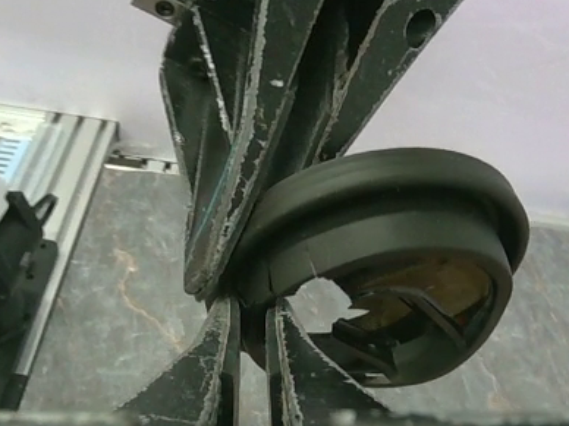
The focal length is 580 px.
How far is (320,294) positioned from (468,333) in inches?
17.94

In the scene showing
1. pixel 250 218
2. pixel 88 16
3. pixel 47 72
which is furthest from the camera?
pixel 47 72

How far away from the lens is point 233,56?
15.7 cm

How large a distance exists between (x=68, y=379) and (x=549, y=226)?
610 mm

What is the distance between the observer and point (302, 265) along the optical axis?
0.422ft

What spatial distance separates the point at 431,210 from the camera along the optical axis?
129mm

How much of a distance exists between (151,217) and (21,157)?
178mm

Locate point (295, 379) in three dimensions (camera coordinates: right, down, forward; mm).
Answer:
(2, 27, 93)

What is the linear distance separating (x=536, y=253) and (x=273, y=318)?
0.67 metres

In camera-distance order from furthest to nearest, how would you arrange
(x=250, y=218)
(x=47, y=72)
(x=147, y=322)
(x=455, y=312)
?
(x=47, y=72)
(x=147, y=322)
(x=455, y=312)
(x=250, y=218)

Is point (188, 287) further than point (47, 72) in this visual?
No

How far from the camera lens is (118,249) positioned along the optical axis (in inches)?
23.83

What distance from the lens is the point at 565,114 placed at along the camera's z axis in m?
0.71

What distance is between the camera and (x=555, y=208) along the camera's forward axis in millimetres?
826

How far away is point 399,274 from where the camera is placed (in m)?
0.14

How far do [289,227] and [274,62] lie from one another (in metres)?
0.04

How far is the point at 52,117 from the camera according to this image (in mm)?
723

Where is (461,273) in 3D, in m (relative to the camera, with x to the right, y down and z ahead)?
(0.043, 0.015, 0.140)

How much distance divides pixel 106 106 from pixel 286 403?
69.9 cm

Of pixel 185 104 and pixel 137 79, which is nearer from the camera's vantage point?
pixel 185 104

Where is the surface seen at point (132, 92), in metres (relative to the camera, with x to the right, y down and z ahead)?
(-0.189, -0.149, 0.710)

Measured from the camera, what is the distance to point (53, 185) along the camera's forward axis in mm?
649

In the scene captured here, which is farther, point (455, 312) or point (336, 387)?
point (455, 312)
